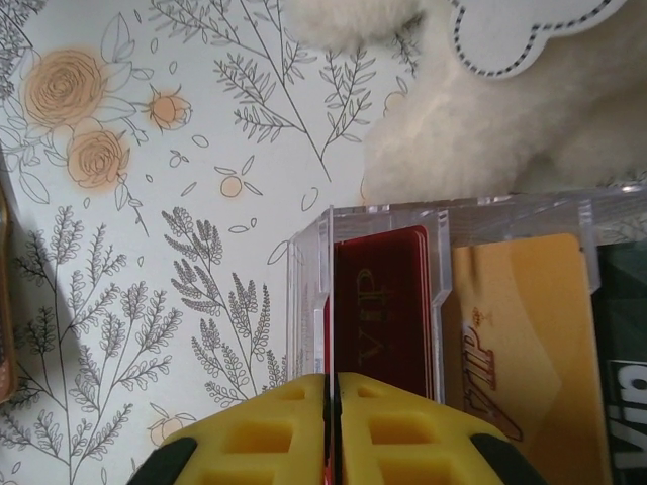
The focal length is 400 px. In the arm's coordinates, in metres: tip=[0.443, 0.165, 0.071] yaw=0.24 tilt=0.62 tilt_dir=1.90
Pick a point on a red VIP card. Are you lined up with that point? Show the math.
Red VIP card: pixel (382, 315)
Going straight down, the gripper lands at: (340, 363)
Error right in the picture ≈ 0.013 m
Error up in the picture ≈ 0.017 m
Picture right, in the arm's axes = (cos(yaw), sin(yaw)) = (cos(0.24), sin(0.24)) = (0.971, 0.238)
Picture up, in the arm's axes = (-sin(yaw), cos(yaw)) = (-0.238, 0.971)
Move = error right × picture right + error up × picture up = 0.013 × (0.971, 0.238) + 0.017 × (-0.238, 0.971) = (0.009, 0.020) m
Target = tip + move = (0.443, 0.165) + (0.009, 0.020) = (0.452, 0.185) m
Length of the move = √(0.009² + 0.020²) = 0.022 m
Lined up (within 0.02 m)? 0.022 ≥ 0.02, so no
